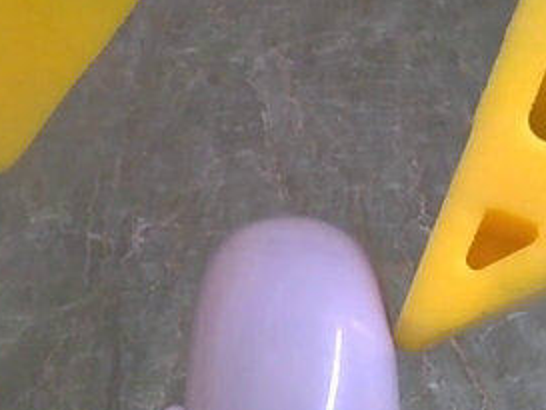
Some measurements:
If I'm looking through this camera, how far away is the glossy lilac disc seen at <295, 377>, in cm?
I'd say 6.7 centimetres.
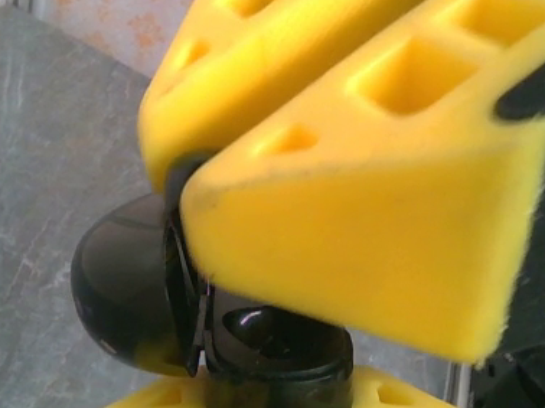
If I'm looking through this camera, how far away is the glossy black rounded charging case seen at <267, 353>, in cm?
I'd say 7.3 centimetres.
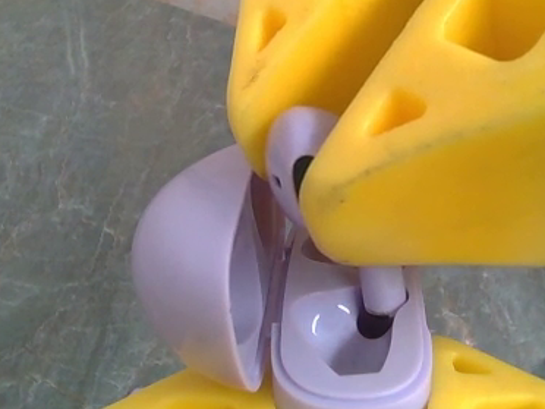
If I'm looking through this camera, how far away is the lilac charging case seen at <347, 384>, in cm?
I'd say 6.6 centimetres.
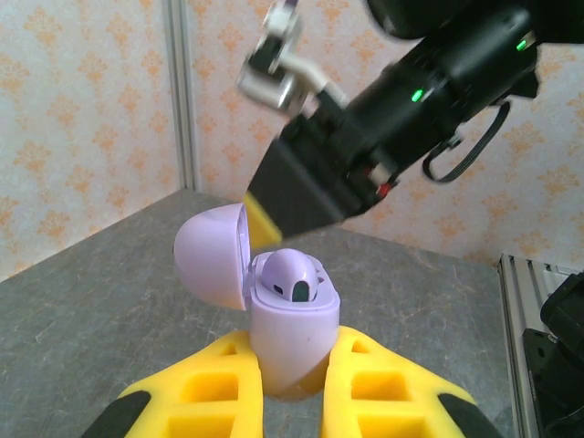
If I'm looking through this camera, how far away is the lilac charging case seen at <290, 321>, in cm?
I'd say 7.3 centimetres.
